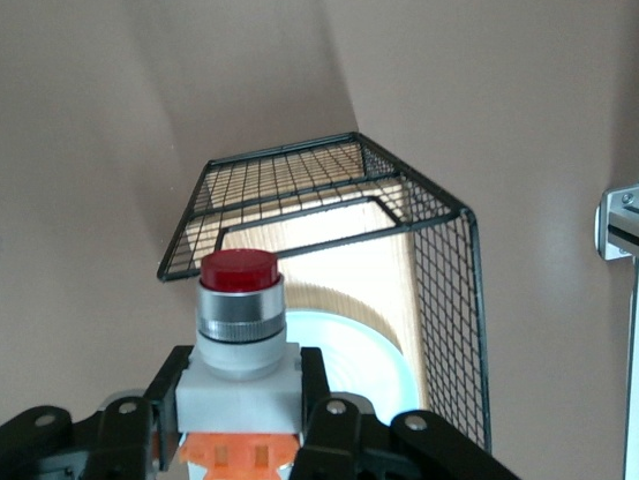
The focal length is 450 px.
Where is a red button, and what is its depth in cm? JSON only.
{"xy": [240, 270], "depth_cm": 12.6}
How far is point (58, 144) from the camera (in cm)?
43.8
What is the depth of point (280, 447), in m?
0.129
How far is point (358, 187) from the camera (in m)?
0.290
